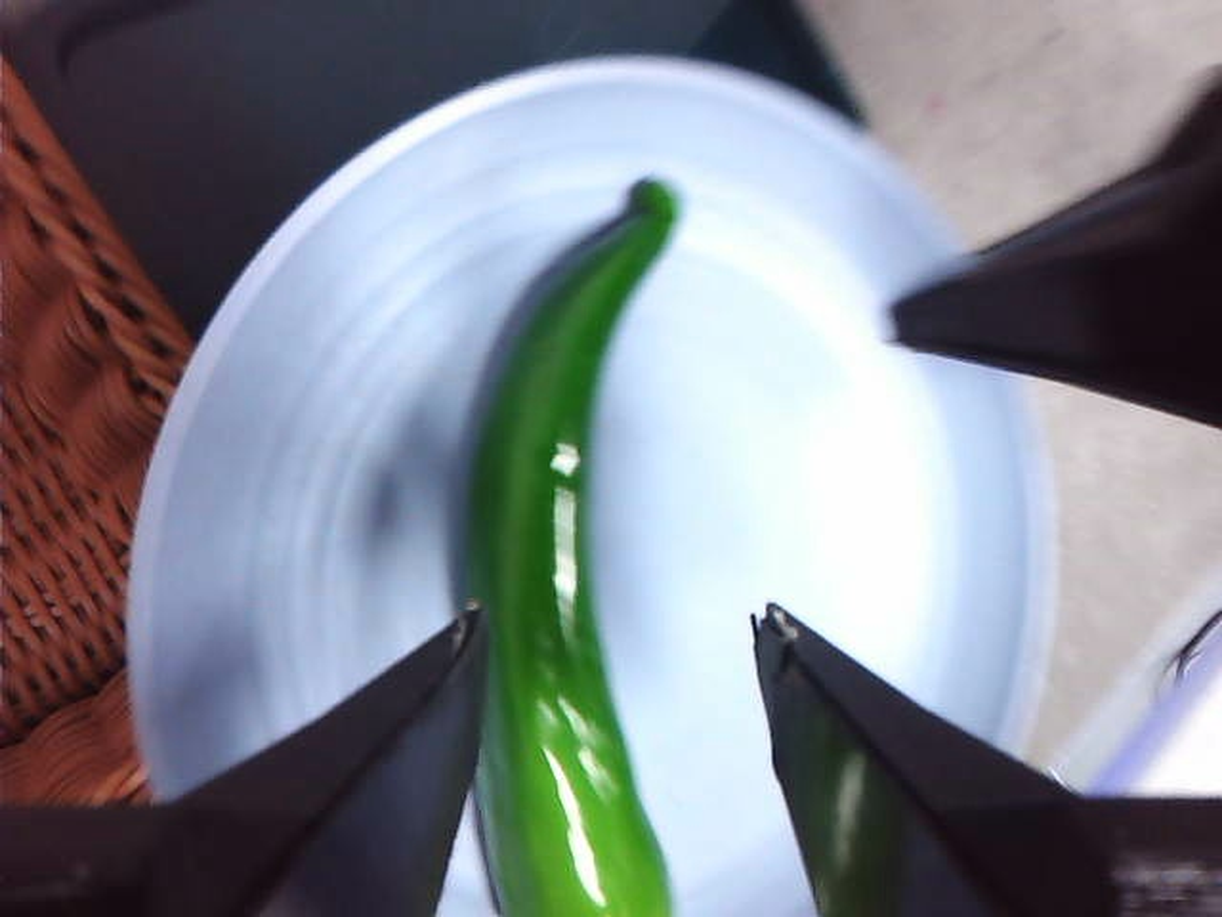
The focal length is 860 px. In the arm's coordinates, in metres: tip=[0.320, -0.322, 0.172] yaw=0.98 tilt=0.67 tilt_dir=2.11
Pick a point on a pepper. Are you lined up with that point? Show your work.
Pepper: pixel (554, 631)
Where the gripper would land if it went straight down: (541, 646)
Gap right in the picture ≈ 0.003 m
Gap up in the picture ≈ 0.003 m
Picture right, in the arm's axes = (cos(yaw), sin(yaw)) = (cos(0.98), sin(0.98)) = (0.557, 0.830)
Picture up, in the arm's axes = (-sin(yaw), cos(yaw)) = (-0.830, 0.557)
Move = gap right · picture right + gap up · picture up = 0.003 · (0.557, 0.830) + 0.003 · (-0.830, 0.557) = (-0.001, 0.004) m
Goal = tip + move = (0.320, -0.322) + (-0.001, 0.004) = (0.319, -0.318) m
Distance to move = √((-0.001)² + 0.004²) = 0.004 m
Lined up (within 0.02 m)? 0.004 < 0.02, so yes
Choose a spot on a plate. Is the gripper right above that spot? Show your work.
Plate: pixel (285, 476)
Where the gripper would land if it went straight down: (541, 646)
Gap right in the picture ≈ -0.054 m
Gap up in the picture ≈ 0.035 m
Picture right, in the arm's axes = (cos(yaw), sin(yaw)) = (cos(0.98), sin(0.98)) = (0.557, 0.830)
Picture up, in the arm's axes = (-sin(yaw), cos(yaw)) = (-0.830, 0.557)
Move = gap right · picture right + gap up · picture up = -0.054 · (0.557, 0.830) + 0.035 · (-0.830, 0.557) = (-0.059, -0.025) m
Goal = tip + move = (0.320, -0.322) + (-0.059, -0.025) = (0.261, -0.347) m
Distance to move = √((-0.059)² + (-0.025)²) = 0.064 m
Lined up (within 0.02 m)? 0.064 ≥ 0.02, so no
